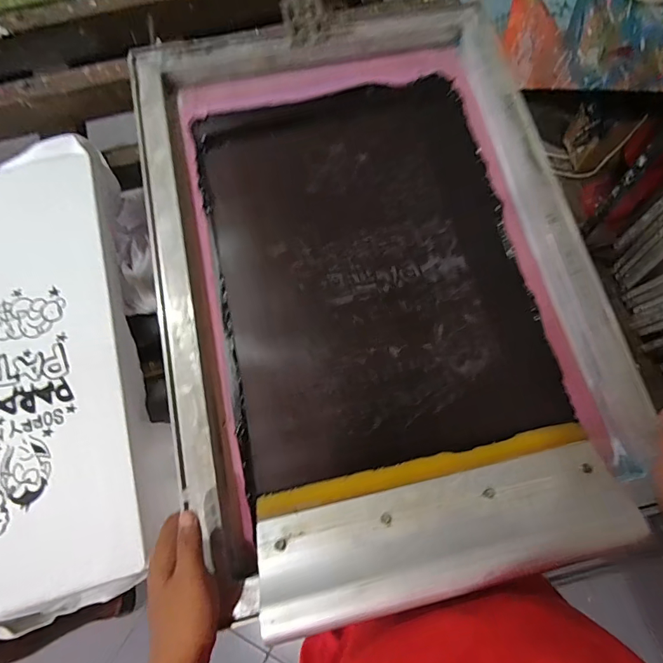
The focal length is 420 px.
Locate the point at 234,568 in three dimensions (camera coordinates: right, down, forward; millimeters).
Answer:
(-88, 220, 374)

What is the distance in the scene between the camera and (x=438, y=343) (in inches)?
17.61

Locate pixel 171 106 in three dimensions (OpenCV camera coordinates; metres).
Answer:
(-0.200, -0.282, 0.579)

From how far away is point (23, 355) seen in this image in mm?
582

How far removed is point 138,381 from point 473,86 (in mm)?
611

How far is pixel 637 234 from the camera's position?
4.224ft

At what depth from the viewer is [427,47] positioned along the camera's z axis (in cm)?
58.2

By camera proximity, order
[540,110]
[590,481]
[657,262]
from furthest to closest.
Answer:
[540,110]
[657,262]
[590,481]

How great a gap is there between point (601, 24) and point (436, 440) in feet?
4.046

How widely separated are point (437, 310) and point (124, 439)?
41.3 cm

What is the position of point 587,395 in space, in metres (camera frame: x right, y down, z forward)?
(0.274, 0.070, 0.416)

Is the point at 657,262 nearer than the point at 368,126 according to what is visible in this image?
No

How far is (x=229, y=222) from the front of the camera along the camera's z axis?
51.8 centimetres

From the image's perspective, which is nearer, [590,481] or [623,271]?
[590,481]

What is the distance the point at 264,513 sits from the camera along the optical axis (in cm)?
38.2

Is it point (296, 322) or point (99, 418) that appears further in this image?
point (99, 418)

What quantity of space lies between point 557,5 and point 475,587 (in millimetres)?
1563

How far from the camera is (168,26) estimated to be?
2.441 ft

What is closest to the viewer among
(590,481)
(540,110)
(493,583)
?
(493,583)

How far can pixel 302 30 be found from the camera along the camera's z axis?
0.575 metres

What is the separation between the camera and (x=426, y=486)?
37.1 cm

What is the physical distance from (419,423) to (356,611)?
0.181 m

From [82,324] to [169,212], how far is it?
0.714 feet
